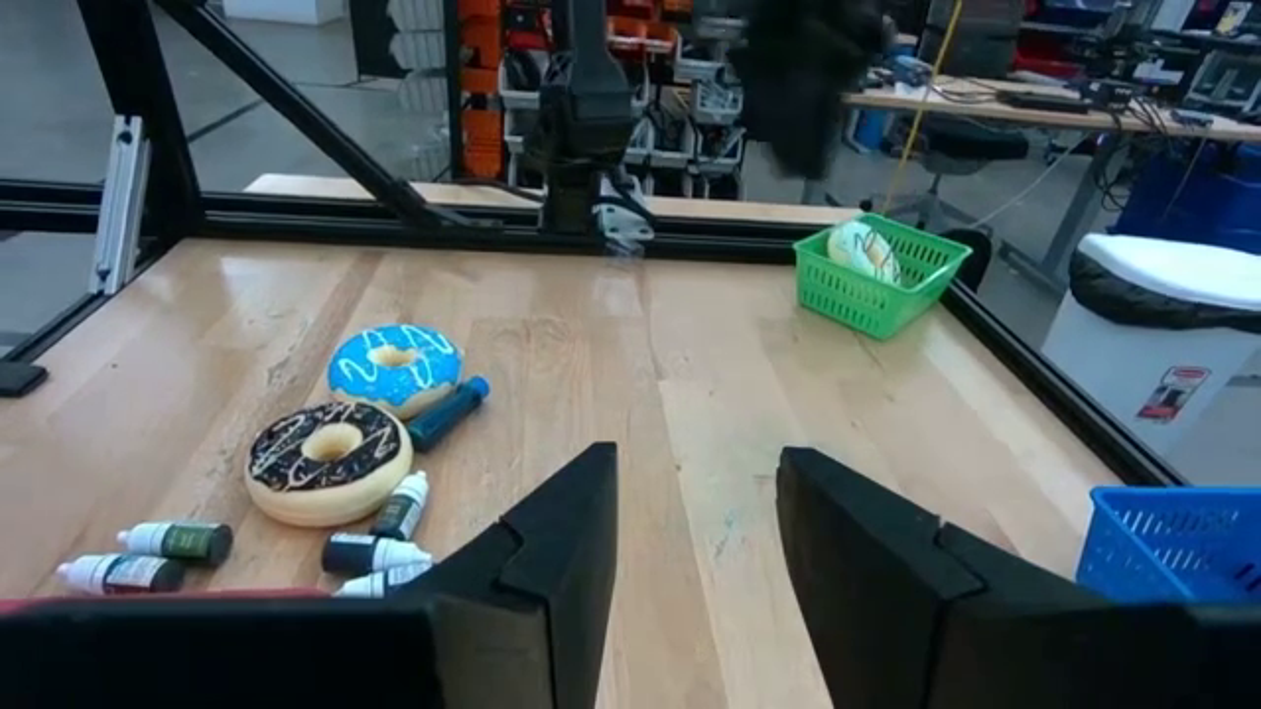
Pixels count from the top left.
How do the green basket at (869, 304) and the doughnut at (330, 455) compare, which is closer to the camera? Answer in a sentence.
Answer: Depth-wise, of the green basket at (869, 304) and the doughnut at (330, 455), the nearer is the doughnut.
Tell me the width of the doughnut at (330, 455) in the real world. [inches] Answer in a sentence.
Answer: The real width of the doughnut at (330, 455) is roughly 3.2 inches.
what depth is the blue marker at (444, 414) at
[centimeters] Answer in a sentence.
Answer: The distance between the lens and the blue marker at (444, 414) is 38.7 centimeters.
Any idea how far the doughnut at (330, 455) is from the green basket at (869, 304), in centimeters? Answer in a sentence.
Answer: The green basket at (869, 304) lies at a distance from the doughnut at (330, 455) of about 41.9 centimeters.
